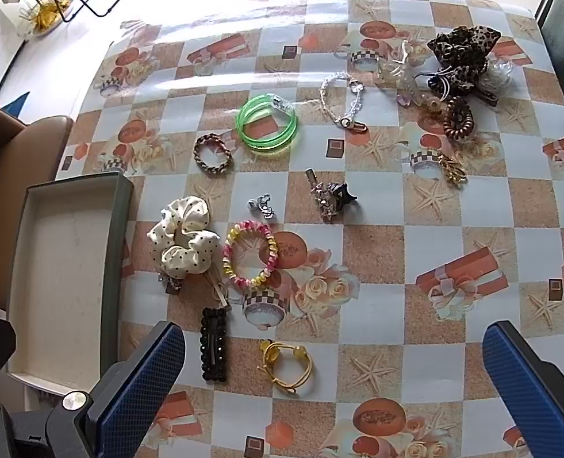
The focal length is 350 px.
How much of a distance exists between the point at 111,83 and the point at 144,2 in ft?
4.84

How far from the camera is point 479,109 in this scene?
1.282 feet

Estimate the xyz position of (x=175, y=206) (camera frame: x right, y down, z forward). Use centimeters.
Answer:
(-13.3, -2.8, 42.5)

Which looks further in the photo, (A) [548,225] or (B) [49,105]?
(B) [49,105]

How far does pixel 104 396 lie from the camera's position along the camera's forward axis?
0.263 ft

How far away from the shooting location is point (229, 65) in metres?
0.49

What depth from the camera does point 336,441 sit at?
1.027ft

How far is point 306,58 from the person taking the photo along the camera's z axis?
46.2 cm

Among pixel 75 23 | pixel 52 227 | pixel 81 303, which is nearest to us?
pixel 81 303

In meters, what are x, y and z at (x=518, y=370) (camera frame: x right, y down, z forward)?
(0.065, 0.041, 0.078)

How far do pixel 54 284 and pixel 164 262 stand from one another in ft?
0.74

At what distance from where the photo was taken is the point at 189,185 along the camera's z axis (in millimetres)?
438

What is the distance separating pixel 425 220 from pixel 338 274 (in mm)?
114

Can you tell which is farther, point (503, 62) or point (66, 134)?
point (66, 134)

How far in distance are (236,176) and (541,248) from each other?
376mm

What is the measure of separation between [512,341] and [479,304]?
282 mm

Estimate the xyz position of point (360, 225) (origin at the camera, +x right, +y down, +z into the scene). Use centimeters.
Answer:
(8.6, -0.4, 37.9)

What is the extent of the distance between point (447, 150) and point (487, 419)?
31.4cm

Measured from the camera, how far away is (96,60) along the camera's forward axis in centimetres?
146.3

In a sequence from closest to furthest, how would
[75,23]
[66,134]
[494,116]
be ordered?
[494,116]
[66,134]
[75,23]

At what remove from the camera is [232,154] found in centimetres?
43.9

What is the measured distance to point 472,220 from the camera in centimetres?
35.5

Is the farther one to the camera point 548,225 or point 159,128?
point 159,128
